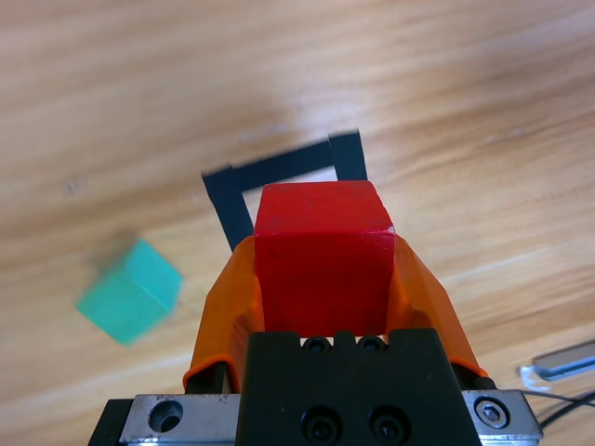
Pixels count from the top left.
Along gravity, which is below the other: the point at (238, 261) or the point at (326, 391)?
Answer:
point at (238, 261)
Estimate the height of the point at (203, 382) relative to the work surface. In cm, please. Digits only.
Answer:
16.4
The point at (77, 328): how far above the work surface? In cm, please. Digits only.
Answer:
0.0
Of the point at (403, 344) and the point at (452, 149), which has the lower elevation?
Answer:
point at (452, 149)
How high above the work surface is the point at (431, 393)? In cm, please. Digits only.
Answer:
18.5
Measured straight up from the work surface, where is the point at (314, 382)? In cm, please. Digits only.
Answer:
18.0
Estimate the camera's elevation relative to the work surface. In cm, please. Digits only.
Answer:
22.8
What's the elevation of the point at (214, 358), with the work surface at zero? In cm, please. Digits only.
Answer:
16.0
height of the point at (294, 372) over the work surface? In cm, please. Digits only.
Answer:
17.7
